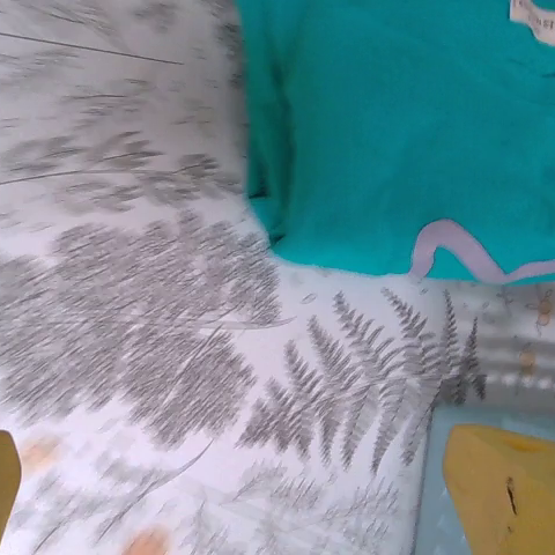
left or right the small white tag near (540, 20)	right
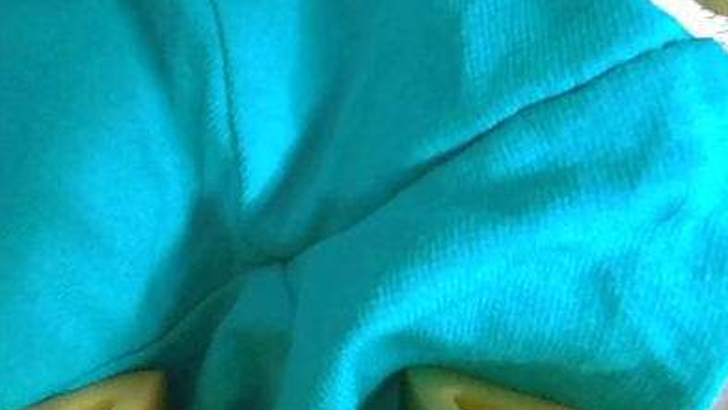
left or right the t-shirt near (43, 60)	left
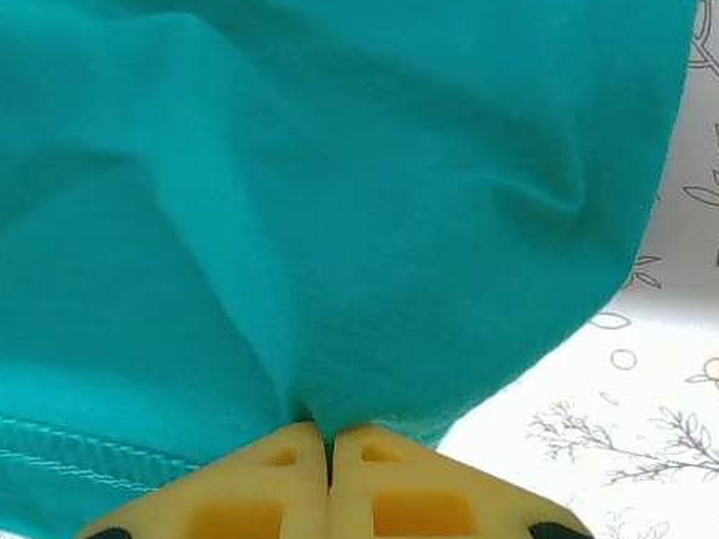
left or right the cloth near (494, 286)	right
